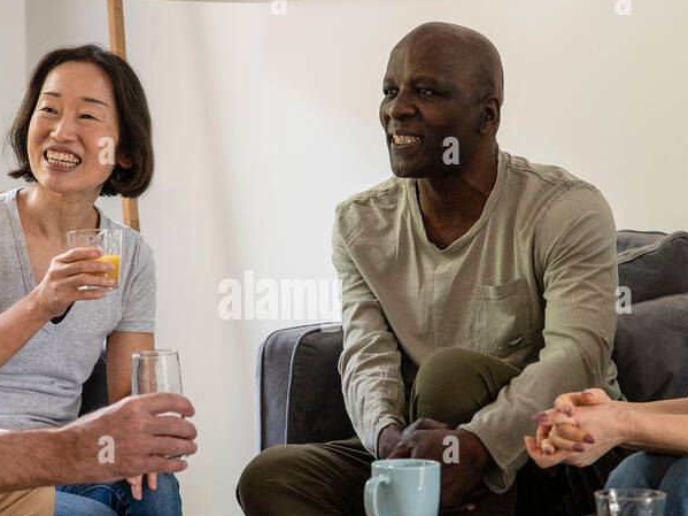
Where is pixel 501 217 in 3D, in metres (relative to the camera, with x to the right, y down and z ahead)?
(0.27, -0.07, 2.59)

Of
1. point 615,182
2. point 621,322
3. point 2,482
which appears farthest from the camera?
point 615,182

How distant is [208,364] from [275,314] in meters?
0.25

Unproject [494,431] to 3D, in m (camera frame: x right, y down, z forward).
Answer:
(0.22, 0.26, 2.26)

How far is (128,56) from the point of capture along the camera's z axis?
13.6 ft

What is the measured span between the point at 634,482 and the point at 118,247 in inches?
30.5

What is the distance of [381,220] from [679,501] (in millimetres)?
1004

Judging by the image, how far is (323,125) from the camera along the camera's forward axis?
377 centimetres

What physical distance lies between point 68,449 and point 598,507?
23.3 inches

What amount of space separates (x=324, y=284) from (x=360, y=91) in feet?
1.59

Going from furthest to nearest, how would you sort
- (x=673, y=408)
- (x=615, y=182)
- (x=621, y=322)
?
(x=615, y=182) → (x=621, y=322) → (x=673, y=408)

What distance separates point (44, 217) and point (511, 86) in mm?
1349

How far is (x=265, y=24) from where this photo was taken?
12.7 feet

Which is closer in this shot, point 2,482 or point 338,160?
point 2,482

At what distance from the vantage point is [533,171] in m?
2.64

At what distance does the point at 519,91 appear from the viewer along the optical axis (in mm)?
3439

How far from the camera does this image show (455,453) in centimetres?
222

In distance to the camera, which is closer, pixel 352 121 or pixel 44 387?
pixel 44 387

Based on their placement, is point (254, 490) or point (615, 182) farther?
point (615, 182)

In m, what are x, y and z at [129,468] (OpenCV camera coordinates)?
(-0.24, 0.24, 1.68)

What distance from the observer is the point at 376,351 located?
8.38 ft

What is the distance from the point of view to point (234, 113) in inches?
155

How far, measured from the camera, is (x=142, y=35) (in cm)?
414
